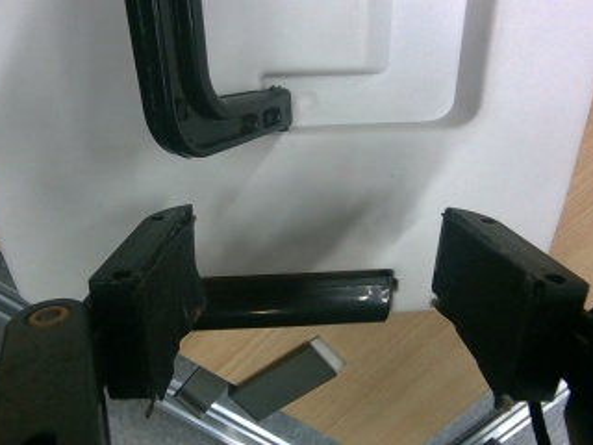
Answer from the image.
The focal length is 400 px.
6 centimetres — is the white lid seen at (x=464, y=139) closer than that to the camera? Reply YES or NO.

NO

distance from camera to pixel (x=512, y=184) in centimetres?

12.0 centimetres

